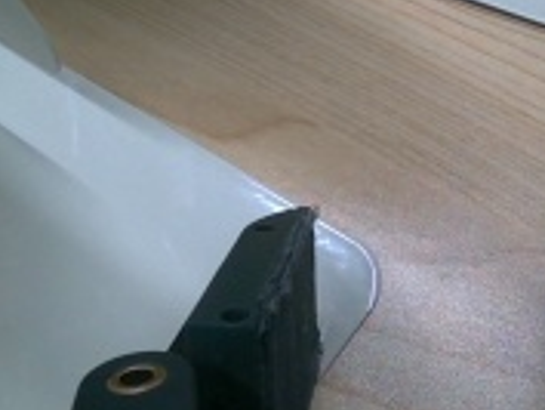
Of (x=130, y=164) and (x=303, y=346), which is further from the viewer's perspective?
(x=130, y=164)

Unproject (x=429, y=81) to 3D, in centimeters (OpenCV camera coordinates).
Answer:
(3.3, -2.5, 13.6)

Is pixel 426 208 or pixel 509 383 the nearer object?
pixel 509 383

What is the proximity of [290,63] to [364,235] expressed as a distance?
4.6 cm

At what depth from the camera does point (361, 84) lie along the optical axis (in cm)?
13.9

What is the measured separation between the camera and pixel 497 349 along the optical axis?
103 mm

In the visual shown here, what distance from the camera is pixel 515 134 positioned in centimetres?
12.6

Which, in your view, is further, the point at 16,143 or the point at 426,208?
the point at 16,143

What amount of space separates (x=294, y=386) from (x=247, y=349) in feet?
0.05

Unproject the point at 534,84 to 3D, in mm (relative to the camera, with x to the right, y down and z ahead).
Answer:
(53, -25, 131)

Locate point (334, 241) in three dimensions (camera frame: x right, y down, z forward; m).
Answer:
(0.011, 0.007, 0.119)

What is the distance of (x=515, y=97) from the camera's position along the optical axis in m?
0.13

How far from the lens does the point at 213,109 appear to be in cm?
14.2

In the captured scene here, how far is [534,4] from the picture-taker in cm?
14.2

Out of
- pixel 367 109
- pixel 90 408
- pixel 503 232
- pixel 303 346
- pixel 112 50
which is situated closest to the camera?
pixel 90 408

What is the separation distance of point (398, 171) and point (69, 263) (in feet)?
0.20

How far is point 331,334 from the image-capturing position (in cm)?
11.0

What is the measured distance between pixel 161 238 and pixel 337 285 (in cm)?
3.4

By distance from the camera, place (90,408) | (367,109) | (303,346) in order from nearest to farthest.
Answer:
(90,408)
(303,346)
(367,109)

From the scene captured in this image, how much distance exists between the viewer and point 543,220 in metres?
0.11

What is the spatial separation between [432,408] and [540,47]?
0.267 ft

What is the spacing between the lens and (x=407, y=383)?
0.338ft
